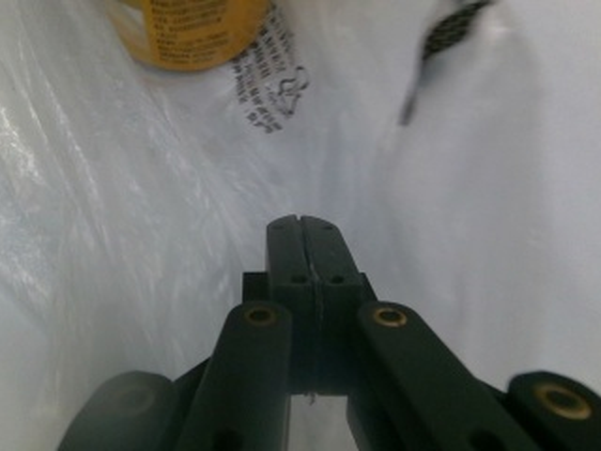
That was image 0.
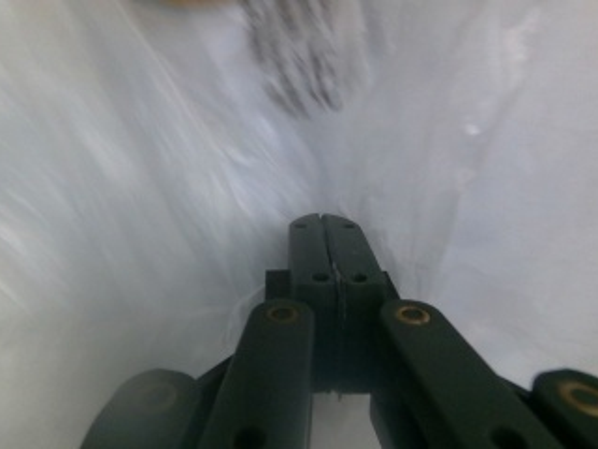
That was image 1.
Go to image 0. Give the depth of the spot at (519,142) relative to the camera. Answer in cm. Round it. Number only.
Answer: 16
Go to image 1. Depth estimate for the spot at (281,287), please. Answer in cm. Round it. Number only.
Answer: 9
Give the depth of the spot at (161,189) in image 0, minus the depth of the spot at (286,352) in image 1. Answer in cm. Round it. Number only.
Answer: 6
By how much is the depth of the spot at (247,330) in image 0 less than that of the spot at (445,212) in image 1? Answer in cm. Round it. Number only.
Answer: 8
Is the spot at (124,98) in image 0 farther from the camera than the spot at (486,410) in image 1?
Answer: yes
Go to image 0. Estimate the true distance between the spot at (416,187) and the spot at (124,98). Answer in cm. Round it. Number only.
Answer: 10
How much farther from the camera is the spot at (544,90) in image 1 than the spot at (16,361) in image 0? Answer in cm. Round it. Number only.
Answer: 5
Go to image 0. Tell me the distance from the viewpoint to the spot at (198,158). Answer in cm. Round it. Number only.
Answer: 13
